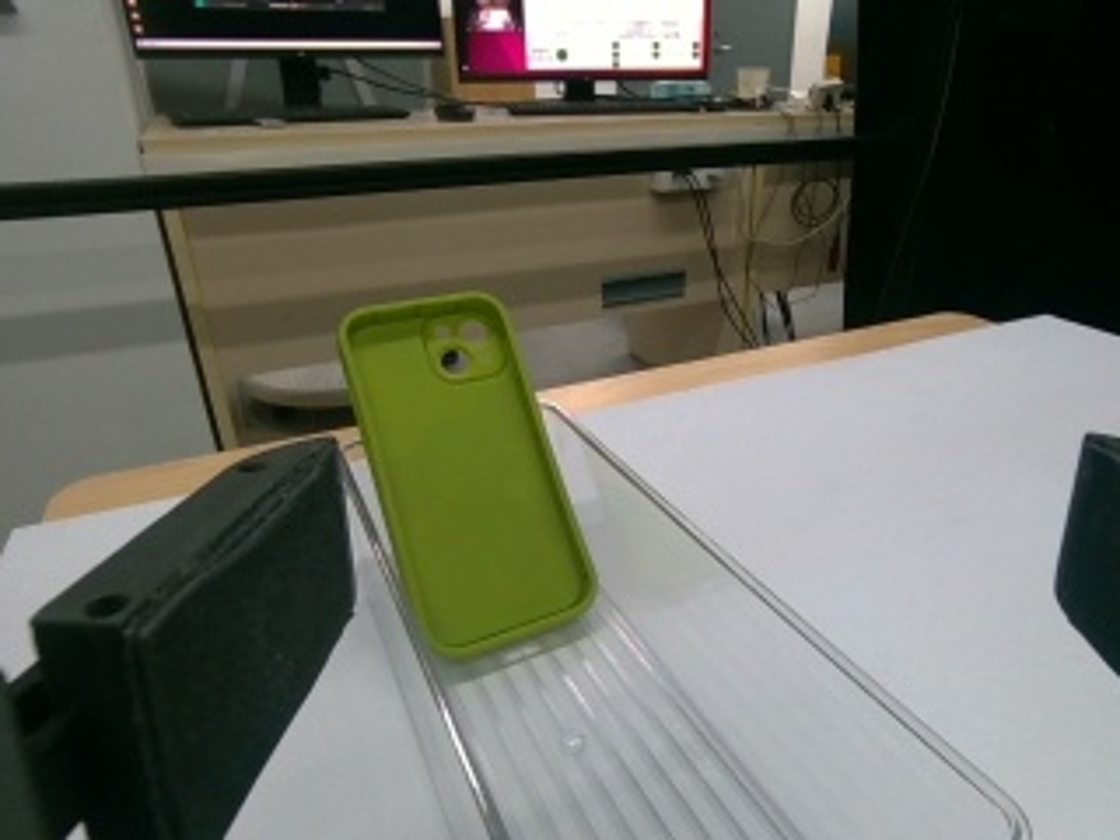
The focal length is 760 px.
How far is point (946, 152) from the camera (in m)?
1.480
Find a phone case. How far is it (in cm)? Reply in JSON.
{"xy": [498, 579], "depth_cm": 31.1}
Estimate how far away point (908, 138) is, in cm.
147.9
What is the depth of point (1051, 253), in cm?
134.7
